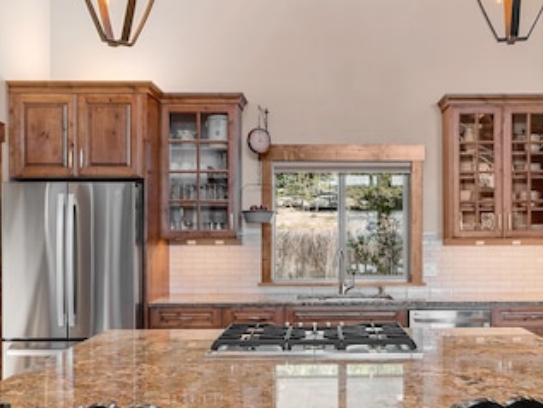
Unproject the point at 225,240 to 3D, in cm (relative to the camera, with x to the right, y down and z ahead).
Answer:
(-37, 31, 550)

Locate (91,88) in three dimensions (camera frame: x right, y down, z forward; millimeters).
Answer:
(-1299, -836, 5022)

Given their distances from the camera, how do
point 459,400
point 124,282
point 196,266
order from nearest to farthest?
point 459,400 < point 124,282 < point 196,266

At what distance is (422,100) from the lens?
5.63 meters

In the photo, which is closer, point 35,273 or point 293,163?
point 35,273

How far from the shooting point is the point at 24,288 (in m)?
4.81

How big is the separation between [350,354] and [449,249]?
3206 millimetres

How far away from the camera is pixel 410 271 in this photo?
5561mm

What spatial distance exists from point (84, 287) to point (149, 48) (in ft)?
7.14

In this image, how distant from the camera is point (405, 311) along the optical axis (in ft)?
16.0

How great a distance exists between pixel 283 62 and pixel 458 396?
423 centimetres

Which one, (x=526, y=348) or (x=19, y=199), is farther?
(x=19, y=199)

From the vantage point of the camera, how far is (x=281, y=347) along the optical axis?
2.72m

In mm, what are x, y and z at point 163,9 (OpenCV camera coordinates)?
(-904, -1649, 5845)

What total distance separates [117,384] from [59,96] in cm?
332

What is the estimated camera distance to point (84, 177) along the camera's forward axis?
5014mm

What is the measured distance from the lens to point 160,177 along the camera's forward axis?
17.6 feet

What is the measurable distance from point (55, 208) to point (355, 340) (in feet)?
9.19

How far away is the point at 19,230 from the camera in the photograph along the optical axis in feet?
15.9

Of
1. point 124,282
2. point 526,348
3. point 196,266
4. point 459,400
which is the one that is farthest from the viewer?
point 196,266

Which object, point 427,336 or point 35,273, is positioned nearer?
point 427,336

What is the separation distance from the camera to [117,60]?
5.83 metres

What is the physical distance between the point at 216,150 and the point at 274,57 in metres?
0.99
